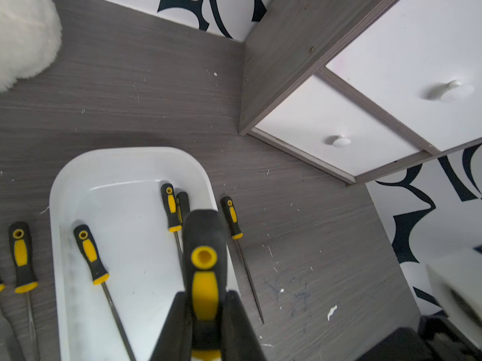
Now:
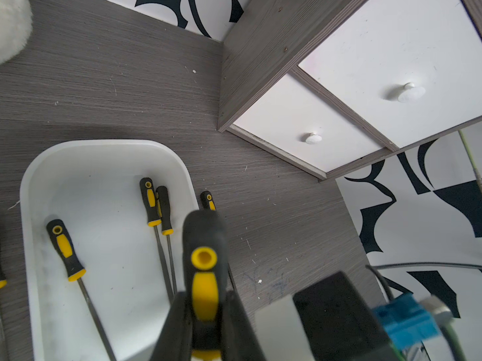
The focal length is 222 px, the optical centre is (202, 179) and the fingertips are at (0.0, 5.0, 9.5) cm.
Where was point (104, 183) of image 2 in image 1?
[127, 189]
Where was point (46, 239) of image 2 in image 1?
[73, 244]
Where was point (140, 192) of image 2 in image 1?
[161, 198]
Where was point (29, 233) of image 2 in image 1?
[57, 238]
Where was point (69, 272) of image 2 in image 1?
[93, 276]
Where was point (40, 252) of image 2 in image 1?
[67, 256]
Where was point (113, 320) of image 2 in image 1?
[134, 323]
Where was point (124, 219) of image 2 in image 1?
[146, 224]
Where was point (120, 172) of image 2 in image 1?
[143, 178]
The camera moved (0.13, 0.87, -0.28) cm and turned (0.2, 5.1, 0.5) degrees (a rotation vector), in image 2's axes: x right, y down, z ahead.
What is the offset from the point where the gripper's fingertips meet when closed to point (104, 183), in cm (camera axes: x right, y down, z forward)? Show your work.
In image 1: (127, 189)
Lens distortion: small
Without the rotation = (127, 189) rotated by (-0.2, -5.1, -0.5) degrees = (104, 191)
Parallax in y = 191 - 183 = 8 px, too small to triangulate
Depth ≈ 27.5 cm
Right of the camera = (x - centre x) · depth / focal length = (104 - 202) · 27.5 / 222 = -12.1 cm
Down from the camera = (y - centre y) · depth / focal length = (183 - 179) · 27.5 / 222 = 0.5 cm
From the fingertips = (right, down, depth) - fingertips = (-12.1, 0.5, 27.5) - (0.0, 5.0, 9.5) = (-12.1, -4.5, 18.0) cm
Between the fingers? no
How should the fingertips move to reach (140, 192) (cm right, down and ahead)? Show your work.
In image 1: (161, 198)
Lens distortion: small
Without the rotation = (161, 198) rotated by (-0.2, -5.1, -0.5) degrees = (140, 200)
Parallax in y = 200 - 192 = 8 px, too small to triangulate
Depth ≈ 29.3 cm
Right of the camera = (x - centre x) · depth / focal length = (140 - 202) · 29.3 / 222 = -8.2 cm
Down from the camera = (y - centre y) · depth / focal length = (192 - 179) · 29.3 / 222 = 1.7 cm
From the fingertips = (right, down, depth) - fingertips = (-8.2, 1.7, 29.3) - (0.0, 5.0, 9.5) = (-8.2, -3.3, 19.8) cm
Between the fingers? no
